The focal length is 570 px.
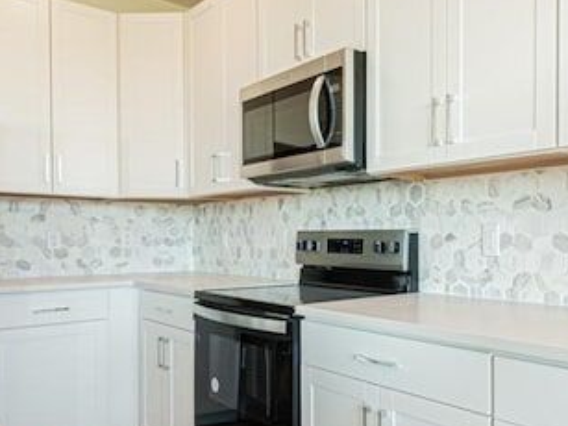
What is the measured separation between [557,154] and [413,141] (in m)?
0.49

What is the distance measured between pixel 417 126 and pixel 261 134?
846mm

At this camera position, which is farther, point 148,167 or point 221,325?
point 148,167

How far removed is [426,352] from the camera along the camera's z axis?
1419 millimetres

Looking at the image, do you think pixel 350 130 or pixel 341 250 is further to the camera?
pixel 341 250

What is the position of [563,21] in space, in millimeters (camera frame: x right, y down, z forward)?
(722, -496, 1423)

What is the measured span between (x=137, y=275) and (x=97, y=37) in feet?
4.37

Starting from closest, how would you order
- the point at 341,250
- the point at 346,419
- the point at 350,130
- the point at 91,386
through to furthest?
the point at 346,419 → the point at 350,130 → the point at 341,250 → the point at 91,386

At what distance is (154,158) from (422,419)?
237 cm

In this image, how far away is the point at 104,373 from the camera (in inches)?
121

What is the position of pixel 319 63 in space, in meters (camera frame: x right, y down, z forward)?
(0.14, -0.55, 2.17)

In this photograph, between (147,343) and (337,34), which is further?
(147,343)

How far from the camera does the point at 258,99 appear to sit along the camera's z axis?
256cm

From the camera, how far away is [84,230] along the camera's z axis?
3548mm

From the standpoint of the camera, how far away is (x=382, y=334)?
5.09 feet

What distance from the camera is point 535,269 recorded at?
1.75 meters

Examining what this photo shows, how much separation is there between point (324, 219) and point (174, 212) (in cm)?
143

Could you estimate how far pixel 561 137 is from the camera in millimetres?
1420

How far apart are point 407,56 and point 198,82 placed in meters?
1.60

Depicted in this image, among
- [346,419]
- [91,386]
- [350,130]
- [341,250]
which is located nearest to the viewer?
[346,419]

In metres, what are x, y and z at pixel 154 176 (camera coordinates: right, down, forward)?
(-0.69, -0.19, 3.37)

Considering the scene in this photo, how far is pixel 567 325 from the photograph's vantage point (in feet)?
4.45

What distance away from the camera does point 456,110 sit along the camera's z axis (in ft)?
5.66
